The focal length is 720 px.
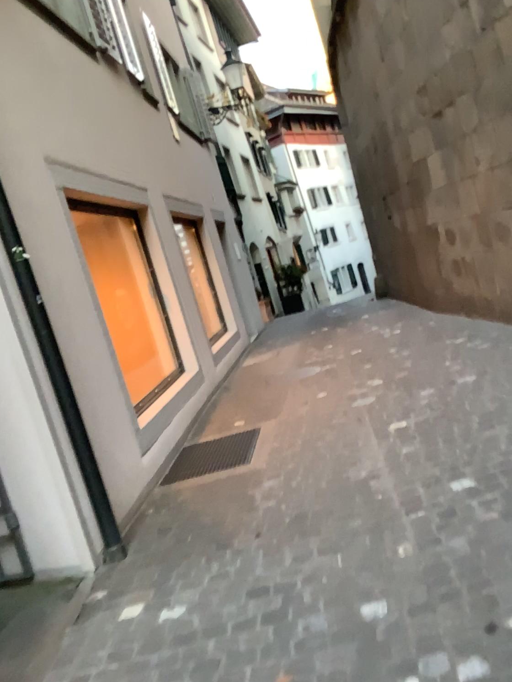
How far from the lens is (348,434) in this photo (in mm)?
4798

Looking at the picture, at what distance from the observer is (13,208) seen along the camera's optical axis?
3882 millimetres

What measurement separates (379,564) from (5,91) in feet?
10.9

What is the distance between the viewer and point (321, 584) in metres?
2.83

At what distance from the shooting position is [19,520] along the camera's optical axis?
3646 mm

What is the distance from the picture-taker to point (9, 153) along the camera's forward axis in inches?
159

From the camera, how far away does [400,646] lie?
90.4 inches

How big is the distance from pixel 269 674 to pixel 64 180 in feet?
11.7

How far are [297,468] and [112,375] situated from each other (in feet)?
4.32

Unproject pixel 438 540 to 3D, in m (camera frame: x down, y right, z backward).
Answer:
(0.80, 0.73, -2.92)

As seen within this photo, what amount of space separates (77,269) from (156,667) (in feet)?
8.67

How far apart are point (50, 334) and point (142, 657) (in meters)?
1.78

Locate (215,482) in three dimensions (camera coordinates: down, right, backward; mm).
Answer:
(896, -260, -4609)

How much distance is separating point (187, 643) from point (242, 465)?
7.22ft

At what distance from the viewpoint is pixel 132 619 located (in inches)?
117

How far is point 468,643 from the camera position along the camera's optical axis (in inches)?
87.3

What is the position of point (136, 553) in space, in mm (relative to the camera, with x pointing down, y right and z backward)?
(1085, -610, -3704)

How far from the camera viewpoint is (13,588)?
3.70 meters
